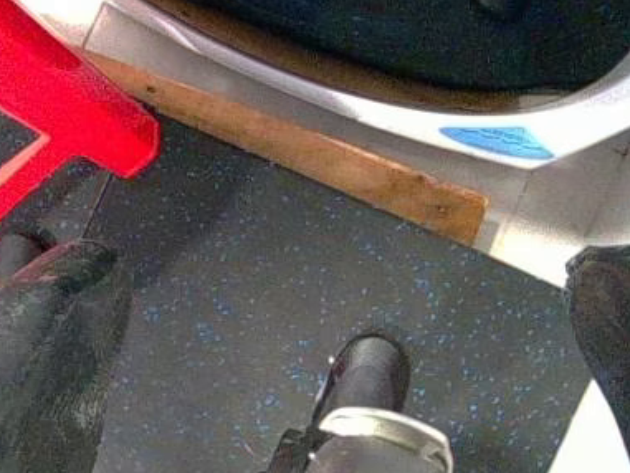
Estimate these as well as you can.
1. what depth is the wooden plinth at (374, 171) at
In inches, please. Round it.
About 27 in
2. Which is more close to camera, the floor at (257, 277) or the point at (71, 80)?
The point at (71, 80)
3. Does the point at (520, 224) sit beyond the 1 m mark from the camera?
No
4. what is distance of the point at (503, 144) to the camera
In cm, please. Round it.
About 62 cm
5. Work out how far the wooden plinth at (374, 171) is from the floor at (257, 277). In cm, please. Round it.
About 17 cm
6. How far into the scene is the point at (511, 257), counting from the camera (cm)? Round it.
About 79 cm
